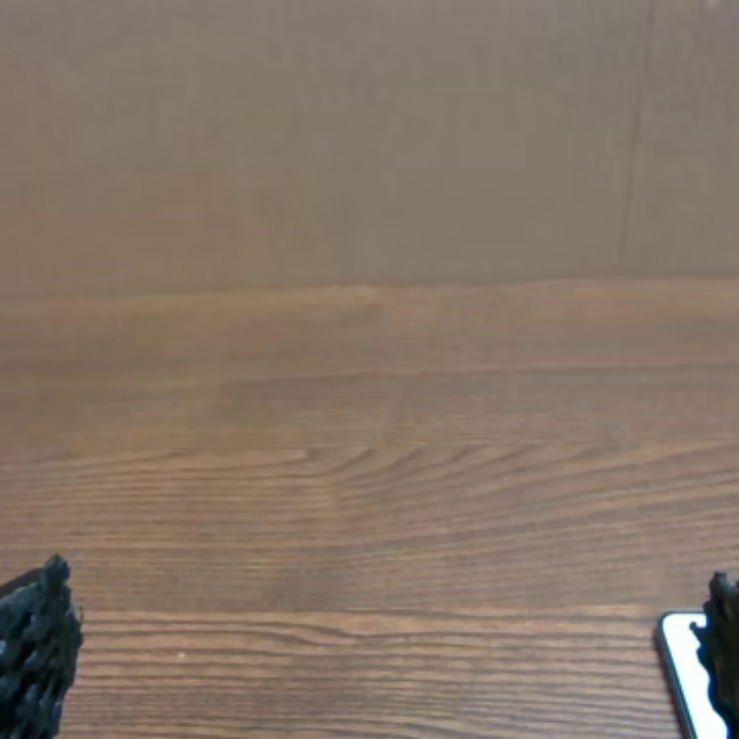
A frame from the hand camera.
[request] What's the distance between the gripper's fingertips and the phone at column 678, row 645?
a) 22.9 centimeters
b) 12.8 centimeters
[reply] a)
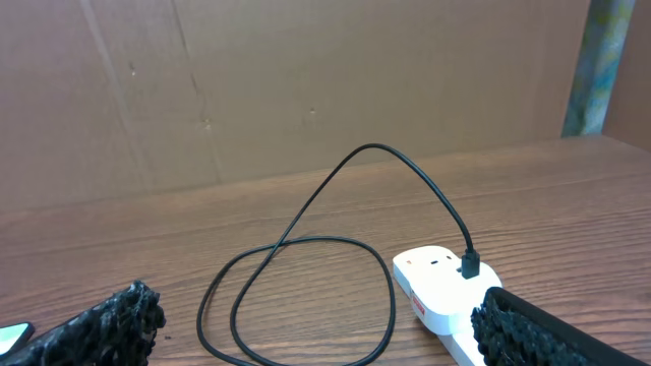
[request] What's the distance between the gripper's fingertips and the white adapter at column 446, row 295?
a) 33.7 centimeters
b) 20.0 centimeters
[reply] b)
